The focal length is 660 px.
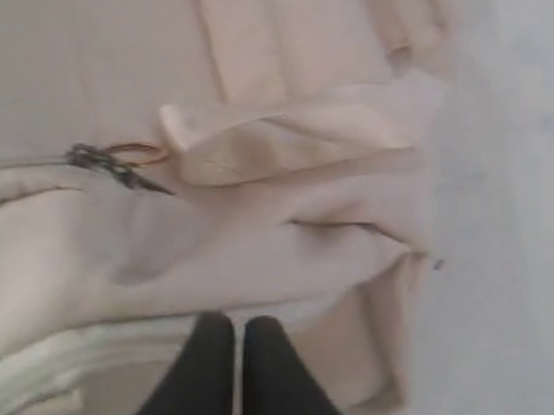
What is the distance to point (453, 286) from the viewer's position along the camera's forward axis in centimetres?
35.9

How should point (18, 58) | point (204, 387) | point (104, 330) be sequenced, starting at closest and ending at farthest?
point (204, 387) < point (104, 330) < point (18, 58)

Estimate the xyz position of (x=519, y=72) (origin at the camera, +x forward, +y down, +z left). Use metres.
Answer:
(0.395, -0.079, -0.140)

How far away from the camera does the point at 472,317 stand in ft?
1.157

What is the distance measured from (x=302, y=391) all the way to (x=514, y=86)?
342 mm

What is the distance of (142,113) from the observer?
0.338m

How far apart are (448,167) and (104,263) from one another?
24.4 centimetres

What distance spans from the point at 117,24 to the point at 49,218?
192 mm

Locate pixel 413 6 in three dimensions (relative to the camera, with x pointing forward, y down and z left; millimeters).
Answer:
(419, -126, -85)

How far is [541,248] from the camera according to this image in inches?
14.13

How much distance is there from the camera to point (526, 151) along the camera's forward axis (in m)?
0.378

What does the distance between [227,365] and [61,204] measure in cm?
12.0

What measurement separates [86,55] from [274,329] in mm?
276

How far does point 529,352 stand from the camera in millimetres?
343

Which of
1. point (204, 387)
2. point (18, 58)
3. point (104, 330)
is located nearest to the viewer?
point (204, 387)

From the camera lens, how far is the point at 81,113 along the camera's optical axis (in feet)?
1.090

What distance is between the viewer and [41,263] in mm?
191

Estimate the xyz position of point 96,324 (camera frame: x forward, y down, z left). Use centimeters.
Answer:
(18.3, 3.2, 5.0)

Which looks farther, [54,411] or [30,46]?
[30,46]

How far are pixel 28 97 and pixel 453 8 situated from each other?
25.8 centimetres

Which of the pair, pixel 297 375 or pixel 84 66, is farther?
pixel 84 66

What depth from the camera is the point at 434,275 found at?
1.189ft

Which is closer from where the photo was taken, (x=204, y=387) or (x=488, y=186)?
(x=204, y=387)
